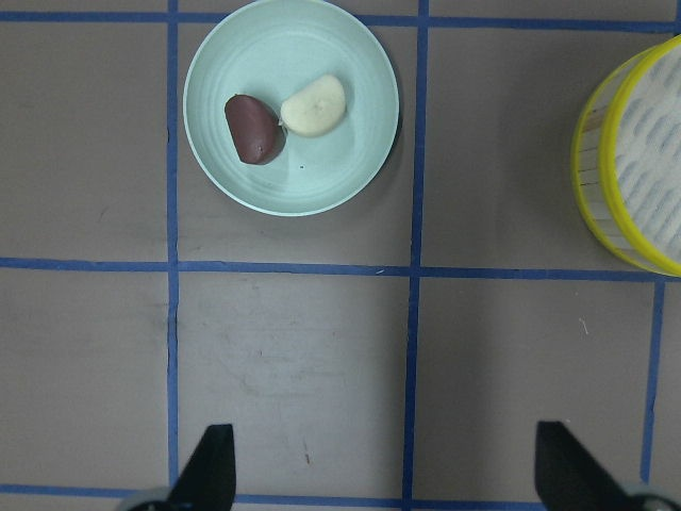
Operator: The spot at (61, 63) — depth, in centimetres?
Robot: 48.0 centimetres.
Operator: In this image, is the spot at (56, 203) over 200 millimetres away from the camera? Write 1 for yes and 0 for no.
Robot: 1
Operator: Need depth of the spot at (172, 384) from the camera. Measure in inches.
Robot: 19.8 inches.
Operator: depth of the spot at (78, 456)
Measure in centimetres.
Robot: 50.9 centimetres.
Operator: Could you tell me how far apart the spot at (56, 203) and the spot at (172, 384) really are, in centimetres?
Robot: 21.5 centimetres.
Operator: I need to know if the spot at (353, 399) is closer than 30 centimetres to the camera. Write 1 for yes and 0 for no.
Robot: 0
